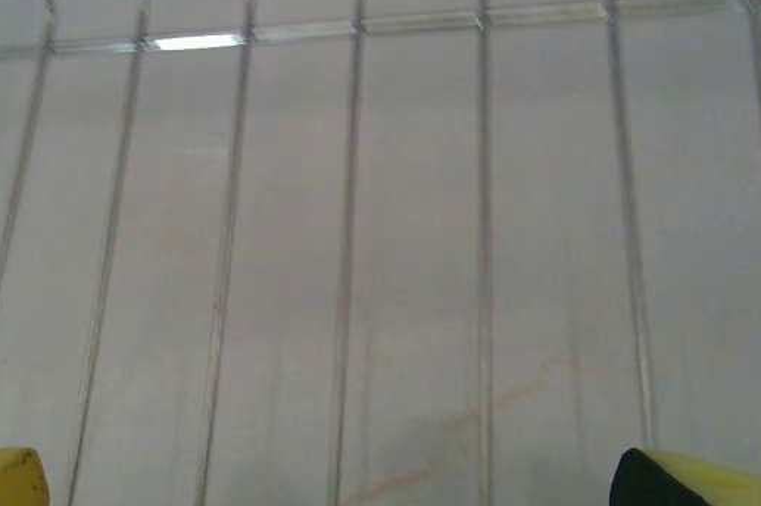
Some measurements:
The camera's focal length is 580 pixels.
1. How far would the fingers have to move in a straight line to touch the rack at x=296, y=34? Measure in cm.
approximately 14.4 centimetres
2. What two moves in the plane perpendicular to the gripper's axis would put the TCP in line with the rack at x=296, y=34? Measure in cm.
left by 1.1 centimetres and up by 5.8 centimetres
